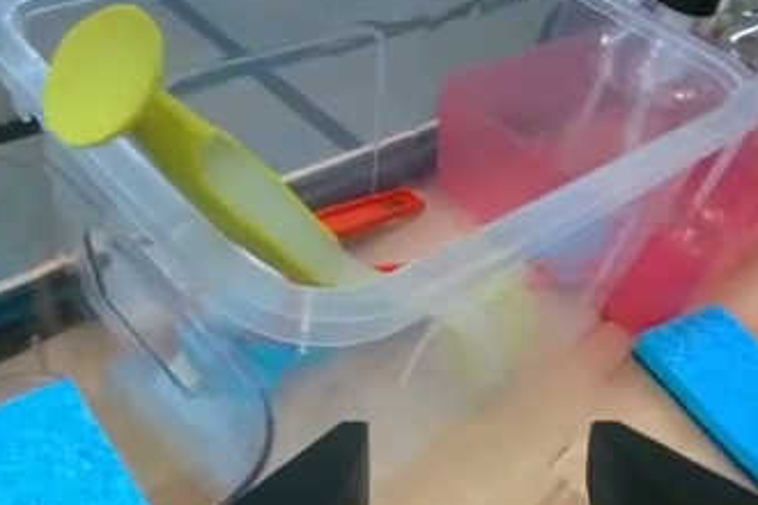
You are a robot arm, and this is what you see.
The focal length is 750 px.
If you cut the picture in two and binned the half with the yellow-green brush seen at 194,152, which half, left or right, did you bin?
left
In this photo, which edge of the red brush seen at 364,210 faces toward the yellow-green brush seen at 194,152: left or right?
left
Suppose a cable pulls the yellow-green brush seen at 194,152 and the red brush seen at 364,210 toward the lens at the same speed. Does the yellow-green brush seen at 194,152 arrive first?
yes
